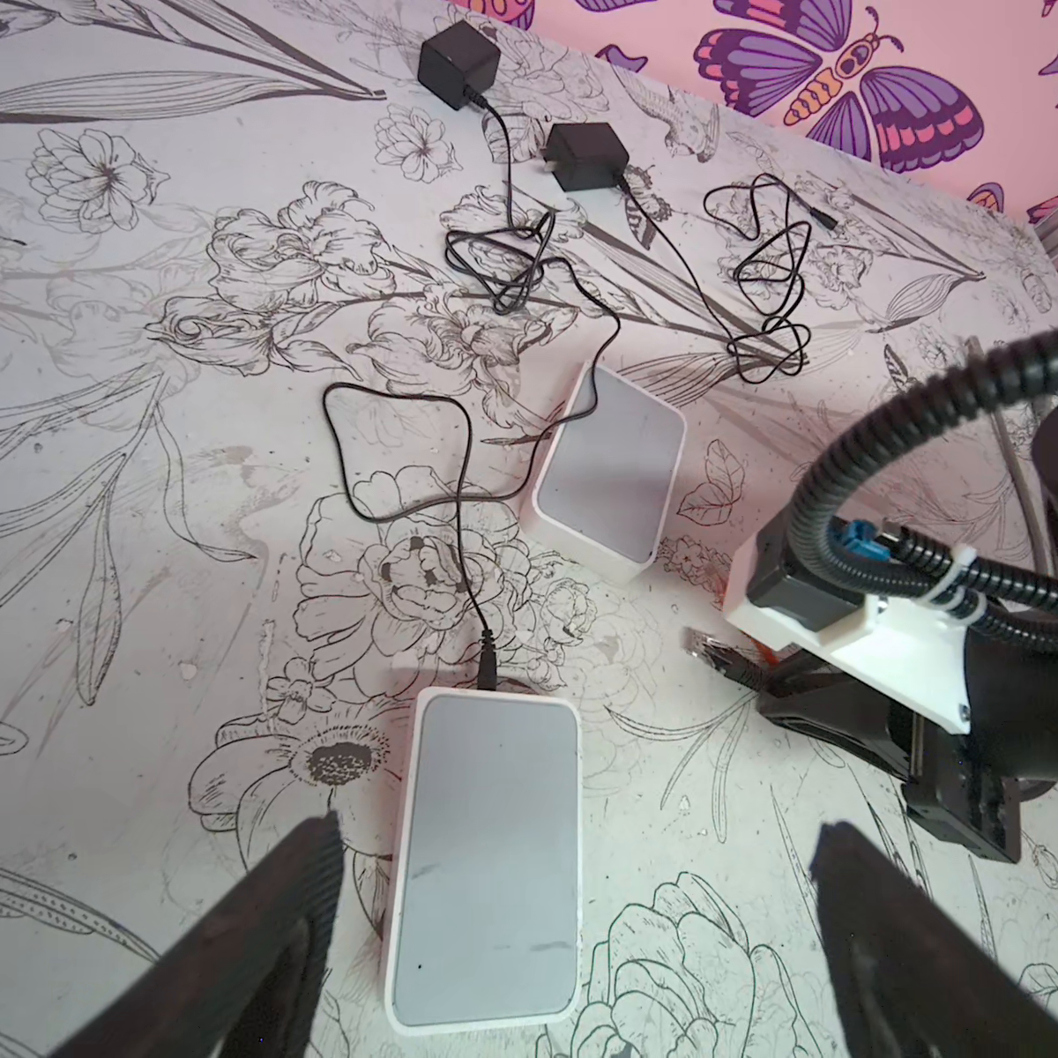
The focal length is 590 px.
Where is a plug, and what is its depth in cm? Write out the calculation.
Pixel: (584, 152)
Edge pixels: (545, 159), (627, 152)
Size in the image = √((627 - 545)² + (159 - 152)²) = 82 px
True size ≈ 5.8 cm
Depth = focal length · true size / size in the image = 590 · 5.8 / 82 = 41.7 cm
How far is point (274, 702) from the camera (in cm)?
23.3
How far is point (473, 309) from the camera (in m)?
0.348
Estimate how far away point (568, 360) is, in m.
0.359
